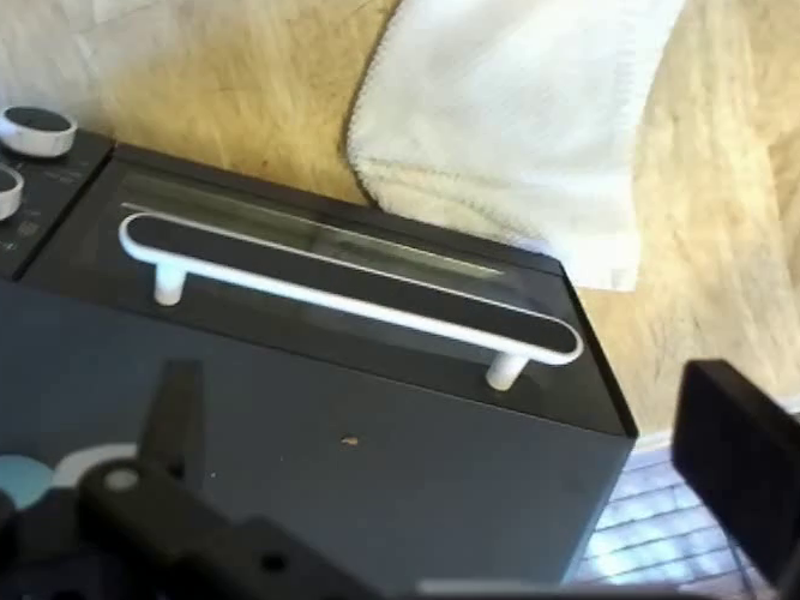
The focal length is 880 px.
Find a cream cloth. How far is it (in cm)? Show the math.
Position in the image: (497, 111)
Edge pixels: (379, 46), (644, 105)
Span in pixels = sqrt((644 - 379)^2 + (105 - 46)^2) = 271 px
Physical span: about 16.3 cm
Distance from the camera = focal length * physical span / span in pixels = 880 * 16.3 / 271 = 52.9 cm
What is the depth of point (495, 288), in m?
0.48
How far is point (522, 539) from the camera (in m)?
0.41
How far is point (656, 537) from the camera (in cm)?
150.5
